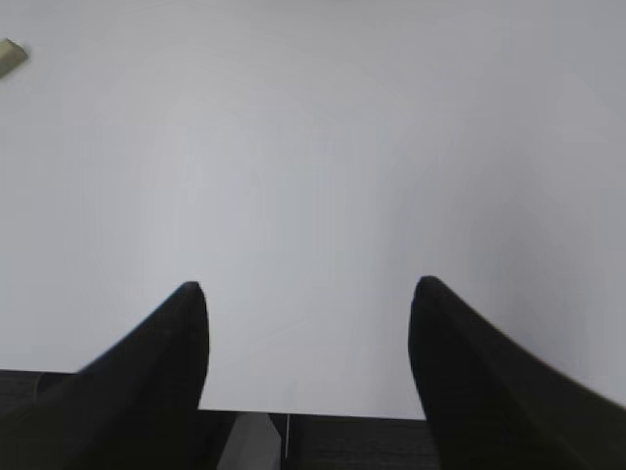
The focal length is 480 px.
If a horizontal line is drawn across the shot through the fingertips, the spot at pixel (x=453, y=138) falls above it.
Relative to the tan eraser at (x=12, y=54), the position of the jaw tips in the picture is lower.
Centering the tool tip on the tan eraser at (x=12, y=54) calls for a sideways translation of 23.2 centimeters to the left.
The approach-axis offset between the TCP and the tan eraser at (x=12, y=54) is 31.2 centimeters.
